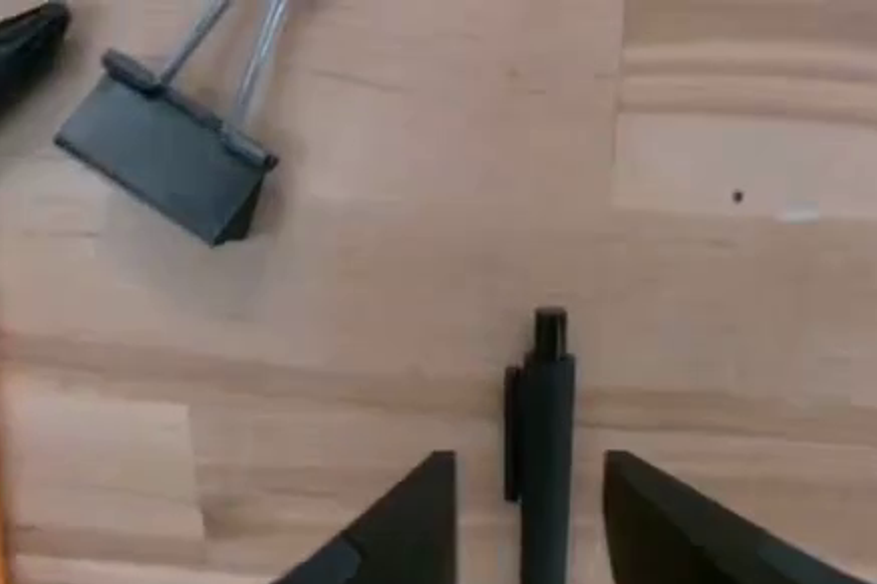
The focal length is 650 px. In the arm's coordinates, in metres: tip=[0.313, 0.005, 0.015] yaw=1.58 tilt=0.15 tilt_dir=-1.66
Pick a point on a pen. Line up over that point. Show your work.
Pen: at (542, 510)
Spot straight below the gripper: (547, 420)
Error right in the image: about 0.000 m
Error up in the image: about -0.020 m
Image right, in the arm's axes = (cos(yaw), sin(yaw)) = (cos(1.58), sin(1.58)) = (-0.009, 1.000)
Image up, in the arm's axes = (-sin(yaw), cos(yaw)) = (-1.000, -0.009)
Move = error right * image right + error up * image up = 0.000 * (-0.009, 1.000) + (-0.020) * (-1.000, -0.009) = (0.020, 0.000) m
Goal = tip + move = (0.313, 0.005) + (0.020, 0.000) = (0.333, 0.005) m
Distance to move = sqrt(0.020^2 + 0.000^2) = 0.02000 m
Lined up before the move (within 0.02 m)? 0.02000 >= 0.02, so no
